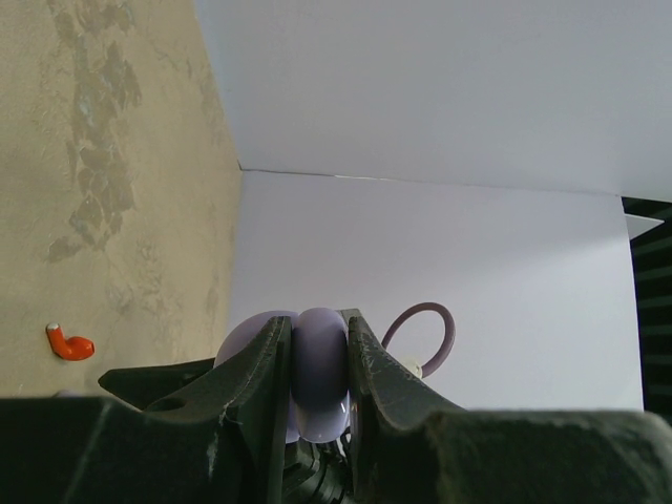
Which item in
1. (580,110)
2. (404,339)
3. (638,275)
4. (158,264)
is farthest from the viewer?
(638,275)

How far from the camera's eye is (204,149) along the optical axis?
54.8 centimetres

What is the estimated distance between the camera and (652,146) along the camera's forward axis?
78.0 cm

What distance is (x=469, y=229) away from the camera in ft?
3.064

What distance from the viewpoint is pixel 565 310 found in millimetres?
916

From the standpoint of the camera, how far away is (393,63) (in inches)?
23.00

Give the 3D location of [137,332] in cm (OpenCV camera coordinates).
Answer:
(-17.6, 6.6, 35.0)

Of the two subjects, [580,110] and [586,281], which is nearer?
[580,110]

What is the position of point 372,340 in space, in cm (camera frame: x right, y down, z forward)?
(0.9, 2.4, 11.6)

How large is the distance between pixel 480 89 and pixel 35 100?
597mm

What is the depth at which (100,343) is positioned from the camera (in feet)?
0.939

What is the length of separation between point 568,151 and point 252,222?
0.660 meters

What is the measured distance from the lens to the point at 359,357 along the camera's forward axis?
103mm

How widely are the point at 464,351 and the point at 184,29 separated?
0.750 m

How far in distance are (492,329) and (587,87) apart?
0.494m

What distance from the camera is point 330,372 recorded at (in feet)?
0.434

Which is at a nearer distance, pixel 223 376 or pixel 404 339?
pixel 223 376

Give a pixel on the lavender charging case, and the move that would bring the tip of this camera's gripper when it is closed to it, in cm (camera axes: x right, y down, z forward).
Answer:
[320, 373], offset (0.2, 1.3, -1.6)
